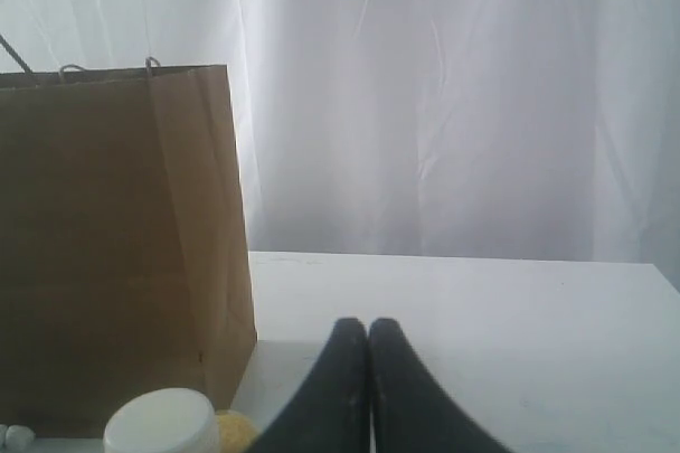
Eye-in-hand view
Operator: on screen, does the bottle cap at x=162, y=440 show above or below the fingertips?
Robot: below
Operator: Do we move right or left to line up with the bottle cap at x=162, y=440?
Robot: left
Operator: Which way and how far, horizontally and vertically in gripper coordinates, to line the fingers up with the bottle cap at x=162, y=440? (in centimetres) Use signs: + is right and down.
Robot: [-7.0, 7.1]
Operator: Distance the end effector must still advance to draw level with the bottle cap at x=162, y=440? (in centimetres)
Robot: 5.9
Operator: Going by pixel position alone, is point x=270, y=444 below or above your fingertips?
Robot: below
